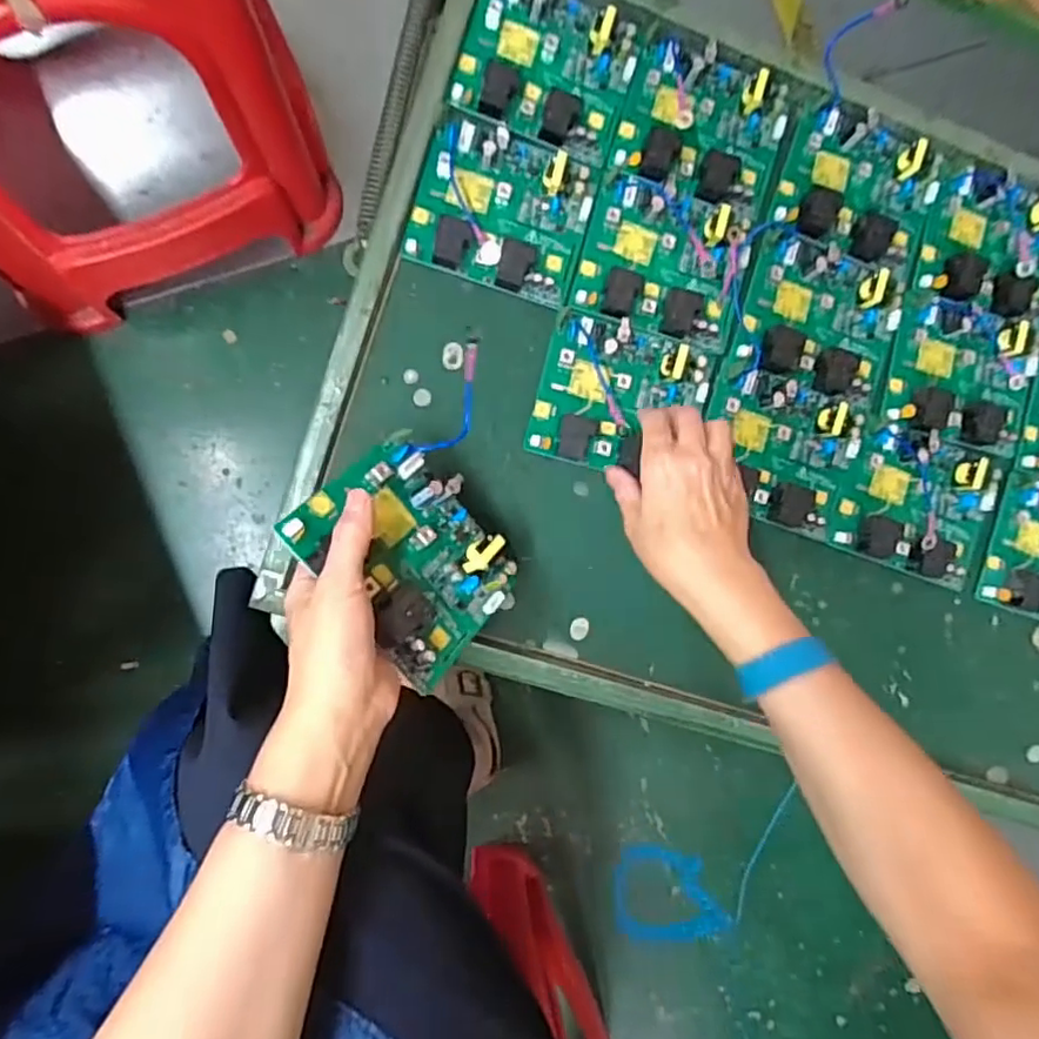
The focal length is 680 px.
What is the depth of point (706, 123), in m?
0.528
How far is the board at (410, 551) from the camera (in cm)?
42.2
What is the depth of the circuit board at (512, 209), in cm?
51.7
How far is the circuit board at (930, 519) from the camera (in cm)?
56.1
